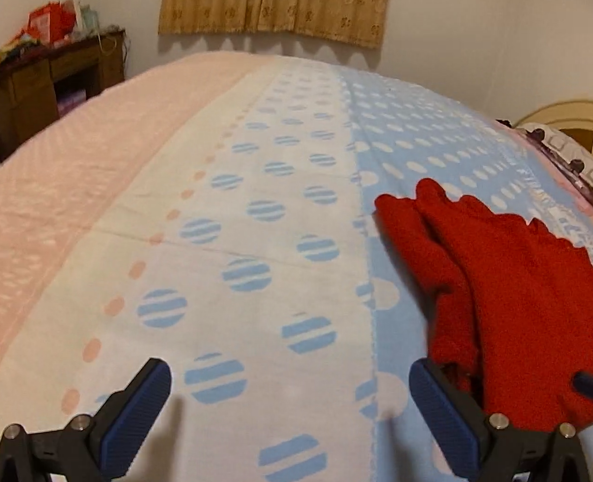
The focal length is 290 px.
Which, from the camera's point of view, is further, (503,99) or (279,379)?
(503,99)

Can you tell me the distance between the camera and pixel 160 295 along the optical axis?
0.160 meters

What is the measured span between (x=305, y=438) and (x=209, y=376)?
0.057m

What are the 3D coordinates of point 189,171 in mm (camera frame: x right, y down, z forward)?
(-105, -72, 267)

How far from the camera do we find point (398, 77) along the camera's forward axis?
5.728 feet

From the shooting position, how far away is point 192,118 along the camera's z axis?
0.368 m

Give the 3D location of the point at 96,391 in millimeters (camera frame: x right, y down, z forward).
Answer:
(-103, 73, 105)

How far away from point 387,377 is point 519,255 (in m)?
0.201

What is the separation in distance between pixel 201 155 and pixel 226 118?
120 millimetres

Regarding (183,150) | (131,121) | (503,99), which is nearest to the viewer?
(183,150)

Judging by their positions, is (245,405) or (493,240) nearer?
(245,405)

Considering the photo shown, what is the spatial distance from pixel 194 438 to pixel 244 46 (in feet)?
7.088

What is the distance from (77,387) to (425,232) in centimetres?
25.5

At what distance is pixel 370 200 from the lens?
0.270m

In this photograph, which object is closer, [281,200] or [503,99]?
[281,200]

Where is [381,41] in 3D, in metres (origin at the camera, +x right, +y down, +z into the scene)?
(0.577, -1.391, 1.562)

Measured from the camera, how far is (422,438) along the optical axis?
11.4 centimetres

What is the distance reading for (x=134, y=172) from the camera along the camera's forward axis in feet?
0.836

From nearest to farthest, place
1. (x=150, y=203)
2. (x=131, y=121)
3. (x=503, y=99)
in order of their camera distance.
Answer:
1. (x=150, y=203)
2. (x=131, y=121)
3. (x=503, y=99)

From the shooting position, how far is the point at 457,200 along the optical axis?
31.4 centimetres

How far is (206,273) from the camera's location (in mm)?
179

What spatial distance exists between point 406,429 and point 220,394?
99 millimetres

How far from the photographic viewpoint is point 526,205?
14.19 inches
